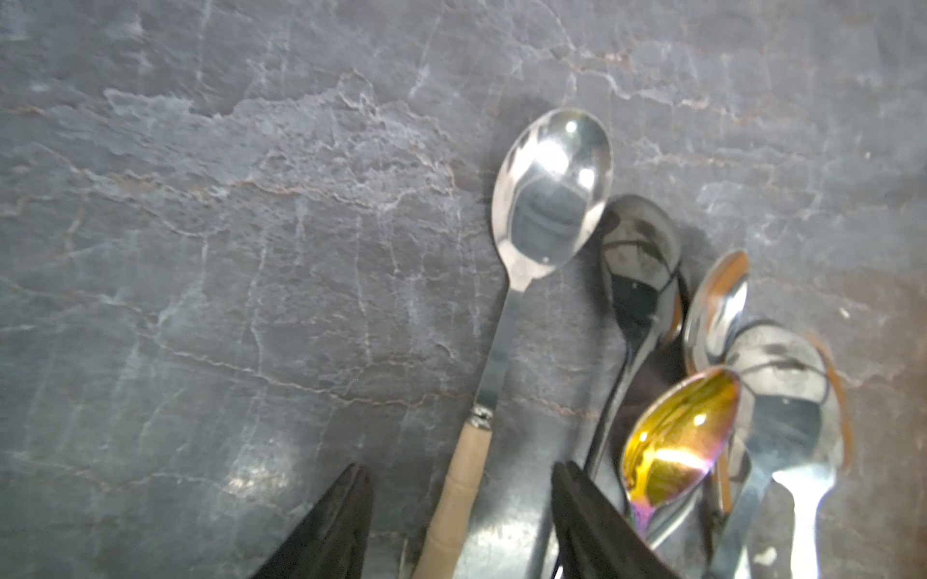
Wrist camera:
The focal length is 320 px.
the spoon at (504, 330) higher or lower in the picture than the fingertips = Higher
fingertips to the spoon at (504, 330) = Right: 15 millimeters, up: 28 millimeters, forward: 30 millimeters
